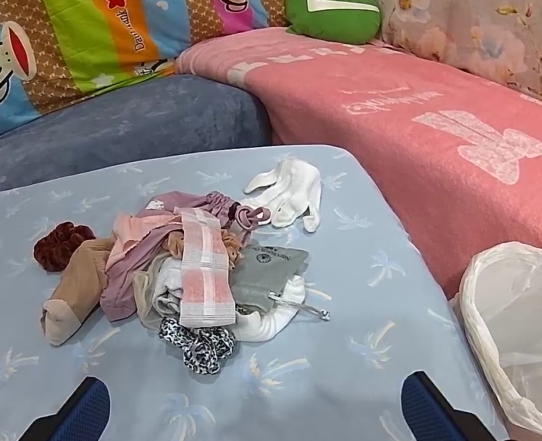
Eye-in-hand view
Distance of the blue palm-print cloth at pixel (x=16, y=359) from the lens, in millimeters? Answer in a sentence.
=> The blue palm-print cloth at pixel (x=16, y=359) lies at roughly 263 mm from the camera.
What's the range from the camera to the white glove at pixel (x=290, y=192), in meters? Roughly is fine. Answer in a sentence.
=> The camera is separated from the white glove at pixel (x=290, y=192) by 0.43 m.
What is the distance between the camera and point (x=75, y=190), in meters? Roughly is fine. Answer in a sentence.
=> The camera is separated from point (x=75, y=190) by 0.50 m.
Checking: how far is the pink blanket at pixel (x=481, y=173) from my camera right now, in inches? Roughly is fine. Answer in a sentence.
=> The distance between the lens and the pink blanket at pixel (x=481, y=173) is 17 in.
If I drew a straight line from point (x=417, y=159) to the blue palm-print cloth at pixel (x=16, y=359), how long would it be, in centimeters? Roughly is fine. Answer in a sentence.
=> Measured in 3D, the distance from point (x=417, y=159) to the blue palm-print cloth at pixel (x=16, y=359) is 57 cm.
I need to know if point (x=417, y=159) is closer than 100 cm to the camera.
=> Yes
